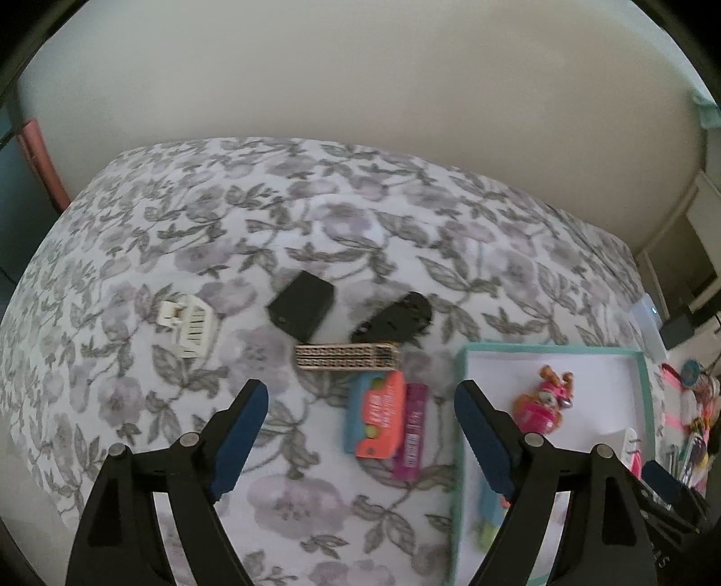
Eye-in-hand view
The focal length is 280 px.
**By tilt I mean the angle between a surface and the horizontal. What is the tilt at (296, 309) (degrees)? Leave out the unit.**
5

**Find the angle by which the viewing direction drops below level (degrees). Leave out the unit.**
58

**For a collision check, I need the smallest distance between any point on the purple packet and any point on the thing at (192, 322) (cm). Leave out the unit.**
17

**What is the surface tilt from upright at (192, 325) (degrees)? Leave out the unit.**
12

